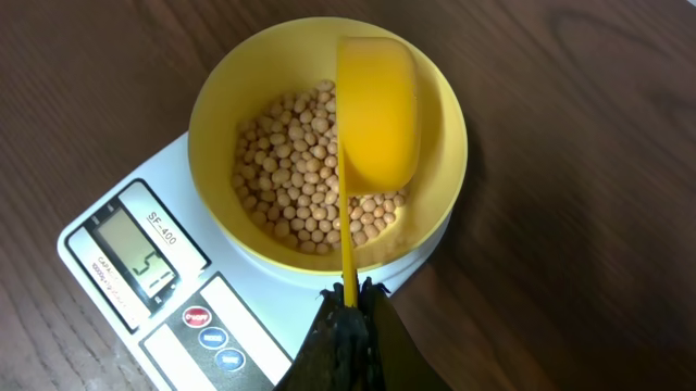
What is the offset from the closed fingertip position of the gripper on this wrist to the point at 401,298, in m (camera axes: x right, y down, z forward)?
(0.035, 0.028, 0.119)

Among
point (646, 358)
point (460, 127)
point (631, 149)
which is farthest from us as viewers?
point (631, 149)

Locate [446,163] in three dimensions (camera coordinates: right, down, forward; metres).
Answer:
(0.046, -0.014, 0.160)

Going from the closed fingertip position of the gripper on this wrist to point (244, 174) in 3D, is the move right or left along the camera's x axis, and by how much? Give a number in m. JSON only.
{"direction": "left", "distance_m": 0.049}

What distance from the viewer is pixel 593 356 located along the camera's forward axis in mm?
212

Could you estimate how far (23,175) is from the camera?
21.8cm

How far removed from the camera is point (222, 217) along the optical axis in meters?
0.142

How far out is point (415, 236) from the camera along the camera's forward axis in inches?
5.80

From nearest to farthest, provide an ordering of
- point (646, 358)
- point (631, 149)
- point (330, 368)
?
point (330, 368) < point (646, 358) < point (631, 149)

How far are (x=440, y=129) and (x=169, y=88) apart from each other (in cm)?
18.8

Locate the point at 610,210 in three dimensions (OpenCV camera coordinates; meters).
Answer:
(0.182, 0.011, 0.240)

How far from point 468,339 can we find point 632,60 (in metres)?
0.256

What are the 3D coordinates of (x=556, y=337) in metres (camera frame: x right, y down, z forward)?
(0.129, 0.088, 0.214)

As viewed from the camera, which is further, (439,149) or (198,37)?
(198,37)

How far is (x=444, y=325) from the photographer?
0.211 metres

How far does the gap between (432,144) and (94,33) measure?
0.826 feet

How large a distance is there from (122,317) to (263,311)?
0.075m

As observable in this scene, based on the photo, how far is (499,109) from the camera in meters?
0.255

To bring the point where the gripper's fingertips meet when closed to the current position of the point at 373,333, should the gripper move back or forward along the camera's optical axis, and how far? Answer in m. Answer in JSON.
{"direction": "back", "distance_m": 0.024}

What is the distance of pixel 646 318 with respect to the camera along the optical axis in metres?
0.221

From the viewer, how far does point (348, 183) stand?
12.5cm

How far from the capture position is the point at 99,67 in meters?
0.242

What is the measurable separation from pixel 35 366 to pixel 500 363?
261 mm

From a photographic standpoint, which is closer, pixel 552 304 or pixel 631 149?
pixel 552 304

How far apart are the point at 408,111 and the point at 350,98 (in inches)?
0.78

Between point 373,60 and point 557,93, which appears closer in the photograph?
point 373,60

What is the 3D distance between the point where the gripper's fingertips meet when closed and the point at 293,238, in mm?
80
